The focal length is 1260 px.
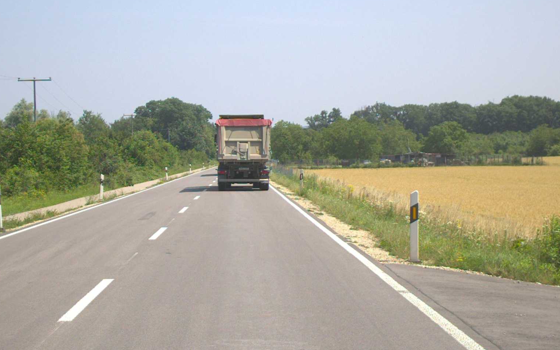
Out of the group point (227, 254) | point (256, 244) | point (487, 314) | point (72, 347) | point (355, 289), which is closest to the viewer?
point (72, 347)

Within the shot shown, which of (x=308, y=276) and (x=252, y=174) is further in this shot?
(x=252, y=174)

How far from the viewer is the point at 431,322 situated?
38.3 ft

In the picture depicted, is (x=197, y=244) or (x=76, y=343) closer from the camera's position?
(x=76, y=343)

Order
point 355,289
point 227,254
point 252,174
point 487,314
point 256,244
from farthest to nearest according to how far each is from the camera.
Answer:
point 252,174 > point 256,244 > point 227,254 > point 355,289 > point 487,314

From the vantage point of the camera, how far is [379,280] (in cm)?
1551

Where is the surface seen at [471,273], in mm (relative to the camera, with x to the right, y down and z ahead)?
(2623, 1339, 17286)

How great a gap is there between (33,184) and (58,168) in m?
9.15

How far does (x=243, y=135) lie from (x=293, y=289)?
4423cm

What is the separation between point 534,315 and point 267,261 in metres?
6.43

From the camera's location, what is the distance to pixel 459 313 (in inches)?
484

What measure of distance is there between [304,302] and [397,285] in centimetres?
215

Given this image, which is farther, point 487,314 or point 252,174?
point 252,174

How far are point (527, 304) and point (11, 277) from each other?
22.6 ft

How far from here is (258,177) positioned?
58.5 meters

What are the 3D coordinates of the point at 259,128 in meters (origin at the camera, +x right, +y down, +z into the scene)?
(-0.97, -2.17, 58.72)

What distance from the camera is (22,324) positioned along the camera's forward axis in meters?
11.6

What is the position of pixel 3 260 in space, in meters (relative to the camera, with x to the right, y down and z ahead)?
(-4.32, 1.34, 19.56)

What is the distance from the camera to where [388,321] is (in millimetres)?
11705

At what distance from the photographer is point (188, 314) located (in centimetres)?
1228

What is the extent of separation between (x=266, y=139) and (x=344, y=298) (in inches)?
1771

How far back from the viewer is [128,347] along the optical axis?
1003 cm

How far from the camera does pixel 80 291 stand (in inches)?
563
